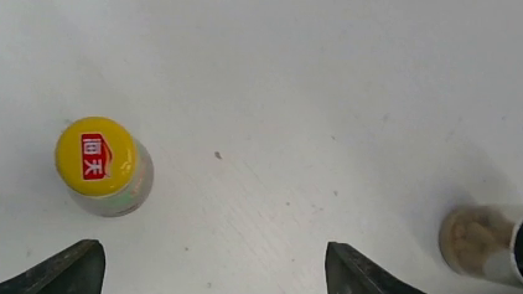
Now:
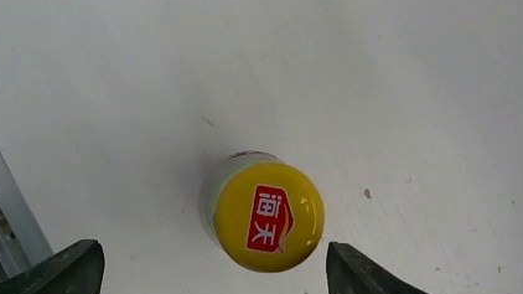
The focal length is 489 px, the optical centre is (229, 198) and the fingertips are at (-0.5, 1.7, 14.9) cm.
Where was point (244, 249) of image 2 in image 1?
[83, 181]
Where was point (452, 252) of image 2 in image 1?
[296, 188]
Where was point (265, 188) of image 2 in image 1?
[87, 135]
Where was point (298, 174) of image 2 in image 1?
[112, 123]
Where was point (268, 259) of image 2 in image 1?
[100, 185]
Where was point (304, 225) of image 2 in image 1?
[120, 156]
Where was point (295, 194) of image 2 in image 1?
[110, 136]
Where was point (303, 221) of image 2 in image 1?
[119, 154]
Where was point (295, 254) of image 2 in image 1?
[118, 178]
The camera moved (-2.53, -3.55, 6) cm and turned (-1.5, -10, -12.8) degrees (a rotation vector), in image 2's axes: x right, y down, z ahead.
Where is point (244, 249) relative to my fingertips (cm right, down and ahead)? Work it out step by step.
In image 1: (83, 181)
Lens distortion: small
Corrected for the turn = (83, 181) rotated by (1.5, 10, 12.8) degrees = (180, 147)
Parallax in y = 147 − 249 = -102 px
Pixels from centre = 147 − 198 = -51 px
Depth = (focal length × move down − pixels from centre × move ahead) ÷ parallax = (489 × (-3.55) − (-51) × 6) ÷ (-102) = (-1735.95 − (-306)) ÷ (-102) = -1429.95 ÷ (-102) = 14.0 cm
Right of the camera = (x − centre x) × depth ÷ focal length = (244 − 229) × 14.0 ÷ 489 = 0.4 cm
Down from the camera = (y − centre y) × depth ÷ focal length = (249 − 198) × 14.0 ÷ 489 = 1.5 cm
From the fingertips = (right, down, depth) − fingertips = (0.4, 1.5, 14.0) − (-0.5, 1.7, 14.9) = (0.9, -0.2, -0.9) cm
Between the fingers? yes
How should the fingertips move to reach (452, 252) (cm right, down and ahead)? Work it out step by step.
In image 1: (296, 188)
Lens distortion: small
Corrected for the turn = (296, 188) rotated by (1.5, 10, 12.8) degrees = (387, 200)
Parallax in x = 387 − 452 = -65 px
Pixels from centre = 387 − 229 = 158 px
Depth = (focal length × move right − pixels from centre × move ahead) ÷ parallax = (489 × (-2.53) − 158 × 6) ÷ (-65) = (-1237.17 − 948) ÷ (-65) = -2185.17 ÷ (-65) = 33.6 cm
Right of the camera ≈ 15.5 cm
Down from the camera ≈ 3.8 cm
From the fingertips = (right, down, depth) − fingertips = (15.5, 3.8, 33.6) − (-0.5, 1.7, 14.9) = (16.0, 2.1, 18.7) cm
Between the fingers? no
